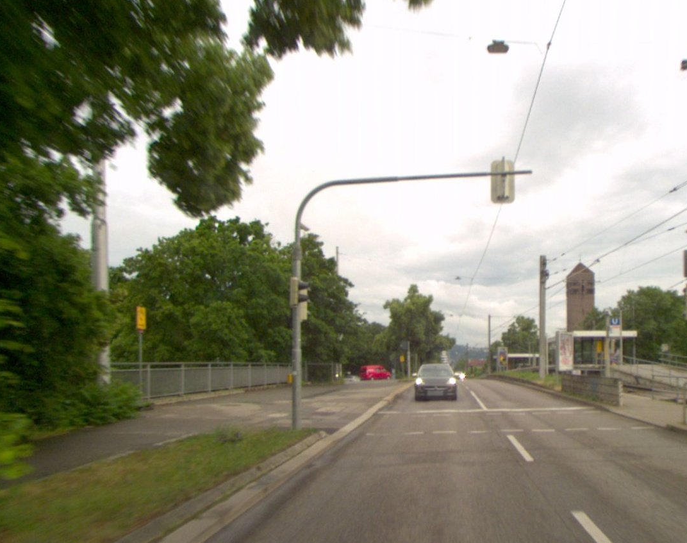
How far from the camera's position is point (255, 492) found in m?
7.29

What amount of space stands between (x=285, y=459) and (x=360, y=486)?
1874 millimetres

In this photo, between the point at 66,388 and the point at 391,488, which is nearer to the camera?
the point at 391,488

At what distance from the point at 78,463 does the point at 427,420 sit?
8565mm

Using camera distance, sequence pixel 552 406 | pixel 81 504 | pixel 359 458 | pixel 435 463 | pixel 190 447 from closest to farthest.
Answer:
pixel 81 504
pixel 435 463
pixel 359 458
pixel 190 447
pixel 552 406

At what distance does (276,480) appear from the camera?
8.01 meters

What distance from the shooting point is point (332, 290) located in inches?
1506

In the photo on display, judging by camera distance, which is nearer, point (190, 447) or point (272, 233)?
point (190, 447)

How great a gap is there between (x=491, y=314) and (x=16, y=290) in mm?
61471

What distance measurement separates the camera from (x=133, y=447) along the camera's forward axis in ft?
37.2

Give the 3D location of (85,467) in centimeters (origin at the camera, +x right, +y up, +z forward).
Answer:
(-384, -303, 934)

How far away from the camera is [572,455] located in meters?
8.79

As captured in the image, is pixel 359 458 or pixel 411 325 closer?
pixel 359 458

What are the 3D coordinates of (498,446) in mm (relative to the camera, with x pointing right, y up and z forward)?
(2879, -3198, 10106)

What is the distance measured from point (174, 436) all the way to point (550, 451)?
7903 millimetres

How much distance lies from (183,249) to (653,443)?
1232 inches

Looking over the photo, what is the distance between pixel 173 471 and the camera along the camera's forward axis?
864 centimetres

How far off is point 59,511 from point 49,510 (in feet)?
0.47

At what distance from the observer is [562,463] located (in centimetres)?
808

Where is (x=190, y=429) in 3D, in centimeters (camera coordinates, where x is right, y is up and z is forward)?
(-344, -371, 1396)

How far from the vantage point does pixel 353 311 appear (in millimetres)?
42766

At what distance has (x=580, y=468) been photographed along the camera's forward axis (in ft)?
25.5

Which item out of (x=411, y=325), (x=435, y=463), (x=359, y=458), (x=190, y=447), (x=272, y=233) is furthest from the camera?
(x=411, y=325)
